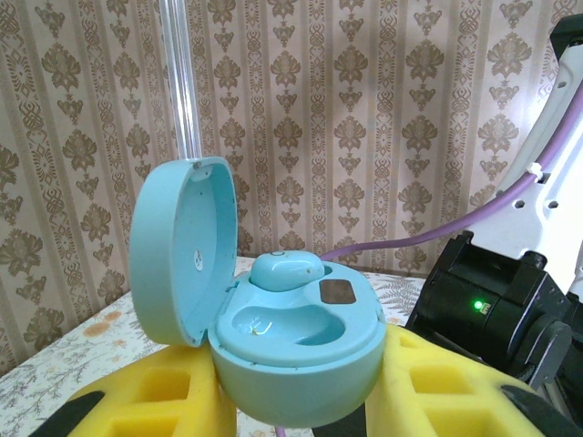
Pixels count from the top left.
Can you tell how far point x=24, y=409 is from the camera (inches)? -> ~17.8 inches
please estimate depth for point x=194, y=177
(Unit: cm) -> ~7.7 centimeters
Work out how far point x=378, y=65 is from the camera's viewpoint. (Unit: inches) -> ~27.5 inches
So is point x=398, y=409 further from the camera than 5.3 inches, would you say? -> no
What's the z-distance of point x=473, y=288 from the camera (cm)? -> ~22.8 centimeters
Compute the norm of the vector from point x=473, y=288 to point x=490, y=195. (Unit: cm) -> ~55.6 centimeters
